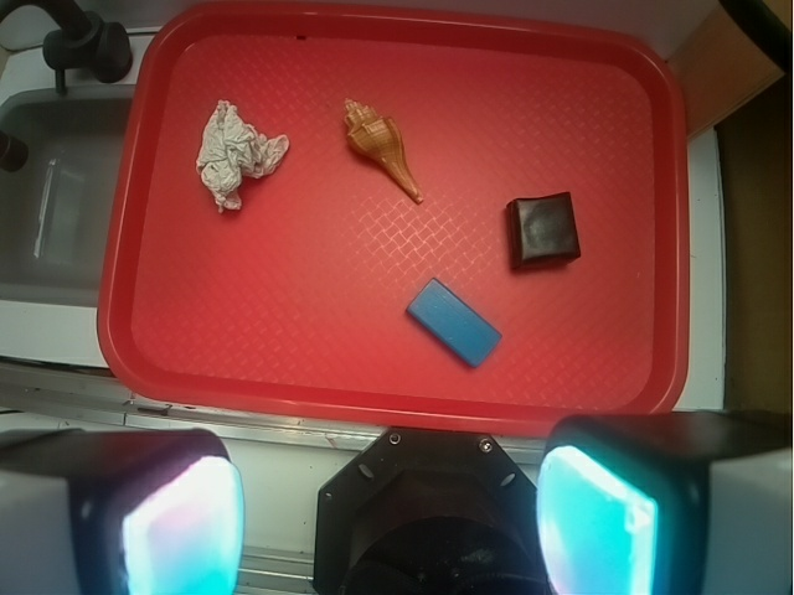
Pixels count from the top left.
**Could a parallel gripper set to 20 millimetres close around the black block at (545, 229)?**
No.

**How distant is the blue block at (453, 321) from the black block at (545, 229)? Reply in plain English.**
My estimate is 90 millimetres.

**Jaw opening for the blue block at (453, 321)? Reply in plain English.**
About 31 millimetres across.

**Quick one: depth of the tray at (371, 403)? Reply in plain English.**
Somewhere near 287 millimetres.

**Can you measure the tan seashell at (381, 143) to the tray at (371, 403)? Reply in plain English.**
I'd say 183 millimetres.

